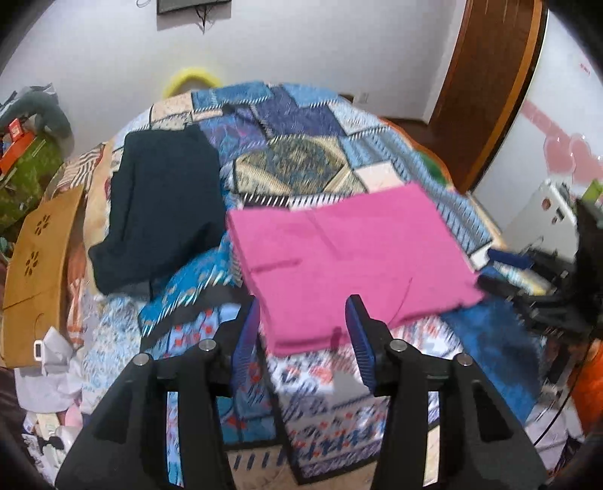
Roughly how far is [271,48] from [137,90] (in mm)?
841

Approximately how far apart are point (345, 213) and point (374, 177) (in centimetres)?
14.8

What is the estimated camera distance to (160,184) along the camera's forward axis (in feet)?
1.104

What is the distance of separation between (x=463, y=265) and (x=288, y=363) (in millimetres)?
297

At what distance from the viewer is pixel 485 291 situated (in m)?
0.161

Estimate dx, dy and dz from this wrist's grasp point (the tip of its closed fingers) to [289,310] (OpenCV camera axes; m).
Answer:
(-0.009, 0.016, 0.041)

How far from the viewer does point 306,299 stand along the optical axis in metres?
0.183

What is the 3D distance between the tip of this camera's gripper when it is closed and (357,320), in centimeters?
4.2

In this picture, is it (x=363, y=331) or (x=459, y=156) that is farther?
(x=459, y=156)

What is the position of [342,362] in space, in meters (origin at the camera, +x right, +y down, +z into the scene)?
(0.030, 0.087, 0.152)

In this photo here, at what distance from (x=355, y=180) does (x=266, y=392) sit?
40.2 cm

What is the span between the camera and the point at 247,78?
1.154m

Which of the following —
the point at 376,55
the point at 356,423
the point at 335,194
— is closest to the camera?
the point at 356,423

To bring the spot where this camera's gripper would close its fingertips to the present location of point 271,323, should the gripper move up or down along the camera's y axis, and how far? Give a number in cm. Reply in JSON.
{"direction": "down", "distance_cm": 2.3}

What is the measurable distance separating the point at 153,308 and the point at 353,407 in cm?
27.8

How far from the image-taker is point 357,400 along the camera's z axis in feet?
0.419

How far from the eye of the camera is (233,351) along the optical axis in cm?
7.6

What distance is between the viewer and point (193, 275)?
24.7 cm

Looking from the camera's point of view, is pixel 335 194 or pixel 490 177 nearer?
pixel 335 194

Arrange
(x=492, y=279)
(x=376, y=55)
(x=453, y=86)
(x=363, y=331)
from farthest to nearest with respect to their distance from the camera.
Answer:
(x=453, y=86), (x=376, y=55), (x=492, y=279), (x=363, y=331)

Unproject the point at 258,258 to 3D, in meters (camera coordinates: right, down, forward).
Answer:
(-0.041, 0.014, 0.215)

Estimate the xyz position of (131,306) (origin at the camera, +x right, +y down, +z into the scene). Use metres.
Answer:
(-0.268, 0.099, 0.281)

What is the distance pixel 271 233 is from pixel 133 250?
0.224 m

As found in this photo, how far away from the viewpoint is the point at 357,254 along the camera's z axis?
0.863 feet

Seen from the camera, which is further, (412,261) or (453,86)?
(453,86)

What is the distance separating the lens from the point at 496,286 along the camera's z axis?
0.150m

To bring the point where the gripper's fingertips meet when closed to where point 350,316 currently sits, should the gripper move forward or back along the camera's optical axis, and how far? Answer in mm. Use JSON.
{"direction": "back", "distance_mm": 25}
